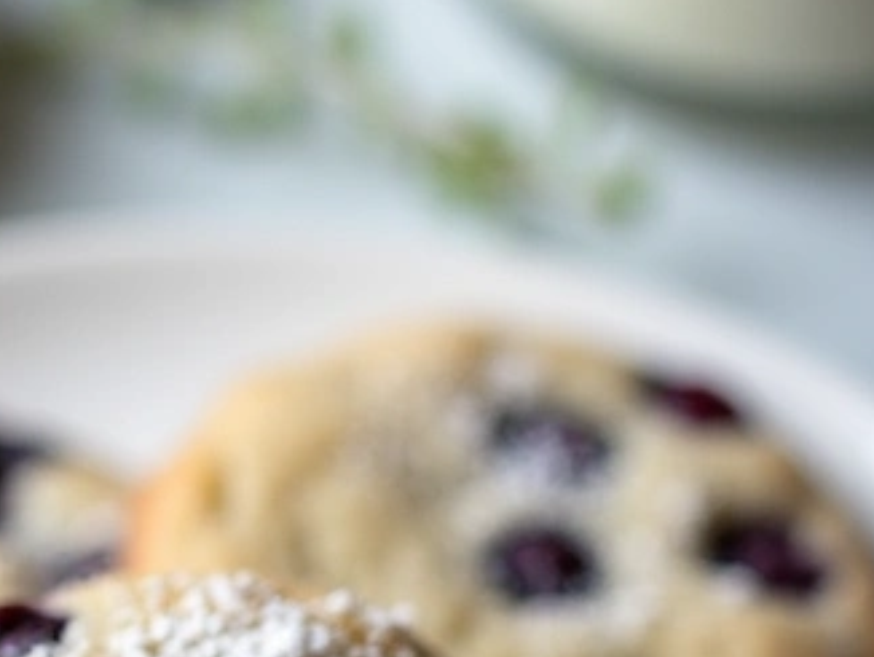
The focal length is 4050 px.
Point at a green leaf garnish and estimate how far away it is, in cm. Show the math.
Position in the image: (331, 89)
Opposite edges: (63, 6), (644, 199)
Size in the image = √((644 − 63)² + (199 − 6)²) = 612 px
Physical size ≈ 6.5 cm
Depth = focal length × physical size ÷ size in the image = 4050 × 6.5 ÷ 612 = 43.0 cm
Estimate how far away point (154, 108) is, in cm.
43.3
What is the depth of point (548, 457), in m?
0.357
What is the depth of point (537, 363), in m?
0.365
